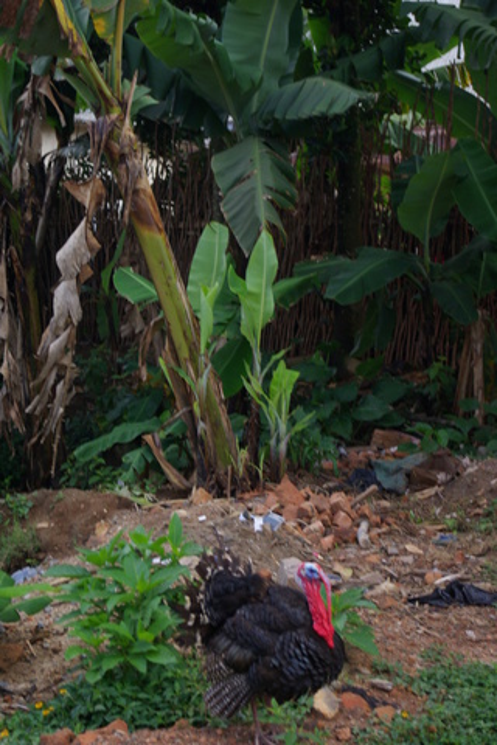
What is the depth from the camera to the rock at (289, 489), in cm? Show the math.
Edges: (279, 483), (299, 505)
Actual size parallel to the image plane ≈ 18.1 cm
Apparent size = sqrt((299 - 279)^2 + (505 - 483)^2) = 30 px
Focal length ≈ 1690 px
Depth = focal length * actual size / apparent size = 1690 * 18.1 / 30 = 1019.6 cm
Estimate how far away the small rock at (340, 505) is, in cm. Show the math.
Edges: (330, 495), (352, 514)
Actual size parallel to the image plane ≈ 16.9 cm
Apparent size = sqrt((352 - 330)^2 + (514 - 495)^2) = 29 px
Depth = focal length * actual size / apparent size = 1690 * 16.9 / 29 = 984.9 cm
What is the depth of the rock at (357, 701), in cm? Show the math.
Edges: (340, 700), (368, 704)
Actual size parallel to the image plane ≈ 10.7 cm
Apparent size = sqrt((368 - 340)^2 + (704 - 700)^2) = 28 px
Depth = focal length * actual size / apparent size = 1690 * 10.7 / 28 = 645.8 cm
